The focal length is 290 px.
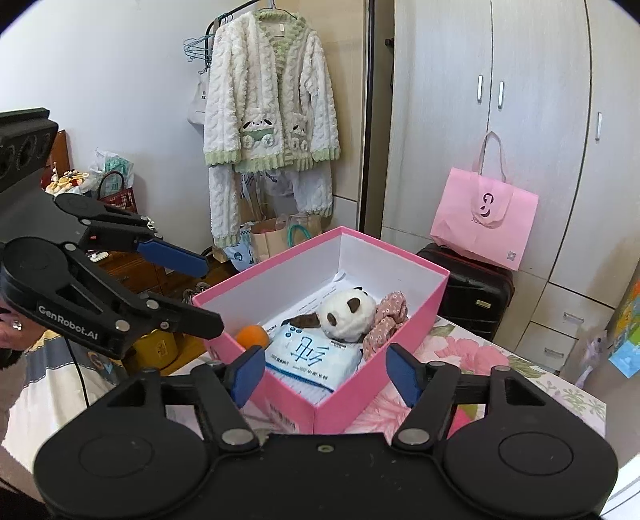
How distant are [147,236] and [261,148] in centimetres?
89.9

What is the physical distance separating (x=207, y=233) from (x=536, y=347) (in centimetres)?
179.7

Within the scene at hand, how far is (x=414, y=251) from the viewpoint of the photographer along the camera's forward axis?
1.145m

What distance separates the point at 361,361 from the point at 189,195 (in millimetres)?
1447

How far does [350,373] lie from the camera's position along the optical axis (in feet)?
1.206

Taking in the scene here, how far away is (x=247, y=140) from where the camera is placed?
3.062ft

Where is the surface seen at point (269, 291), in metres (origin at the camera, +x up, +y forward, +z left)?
(-0.013, 0.428, 0.080)

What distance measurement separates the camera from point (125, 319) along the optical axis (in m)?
0.116

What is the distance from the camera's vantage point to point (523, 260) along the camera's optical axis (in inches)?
35.33

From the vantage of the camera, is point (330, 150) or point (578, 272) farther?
point (330, 150)

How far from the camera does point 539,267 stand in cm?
87.1

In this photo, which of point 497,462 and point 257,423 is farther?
point 257,423

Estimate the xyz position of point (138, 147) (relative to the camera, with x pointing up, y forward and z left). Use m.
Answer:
(0.650, 1.121, 0.899)

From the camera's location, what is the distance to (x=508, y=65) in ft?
2.029

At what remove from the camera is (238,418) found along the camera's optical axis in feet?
0.204

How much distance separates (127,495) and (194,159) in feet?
5.446

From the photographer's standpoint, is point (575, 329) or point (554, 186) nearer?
point (554, 186)
